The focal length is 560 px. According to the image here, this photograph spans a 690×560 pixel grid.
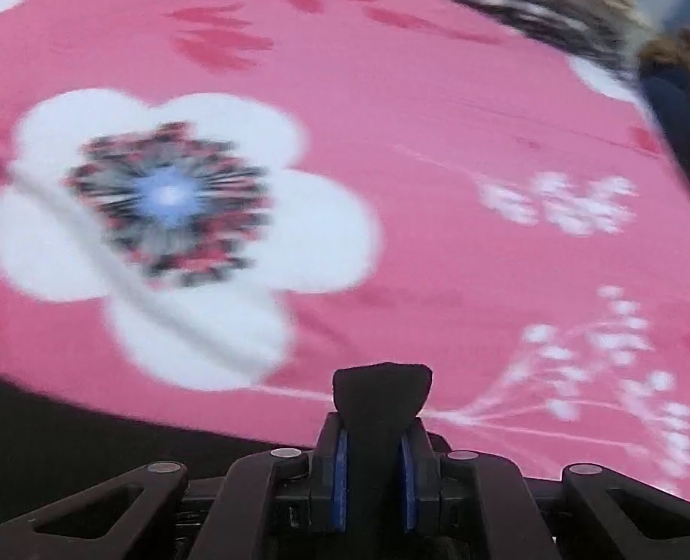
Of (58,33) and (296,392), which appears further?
(58,33)

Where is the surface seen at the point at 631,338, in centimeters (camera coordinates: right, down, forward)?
(20.0, 4.0, 35.7)

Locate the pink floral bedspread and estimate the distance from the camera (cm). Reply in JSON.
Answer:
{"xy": [388, 104], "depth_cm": 44.6}

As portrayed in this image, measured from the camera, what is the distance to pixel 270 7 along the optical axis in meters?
0.501

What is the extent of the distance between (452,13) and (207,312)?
0.488 metres

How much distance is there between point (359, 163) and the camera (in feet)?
1.279

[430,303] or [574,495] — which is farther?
[430,303]

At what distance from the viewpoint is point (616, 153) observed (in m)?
0.506

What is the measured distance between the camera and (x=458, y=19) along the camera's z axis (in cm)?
58.8

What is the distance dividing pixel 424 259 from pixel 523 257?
0.077 meters

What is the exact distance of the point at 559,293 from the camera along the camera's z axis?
1.194ft

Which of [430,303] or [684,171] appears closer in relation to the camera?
[430,303]

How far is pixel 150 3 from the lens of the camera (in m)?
0.454

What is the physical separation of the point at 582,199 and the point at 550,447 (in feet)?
0.765

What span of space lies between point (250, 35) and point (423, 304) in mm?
294

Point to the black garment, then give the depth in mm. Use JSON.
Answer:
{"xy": [382, 396], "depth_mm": 138}

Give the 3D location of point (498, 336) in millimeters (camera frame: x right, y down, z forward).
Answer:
(92, 34, 328)

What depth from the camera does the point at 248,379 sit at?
27.2cm

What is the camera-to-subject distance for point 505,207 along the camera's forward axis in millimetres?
403
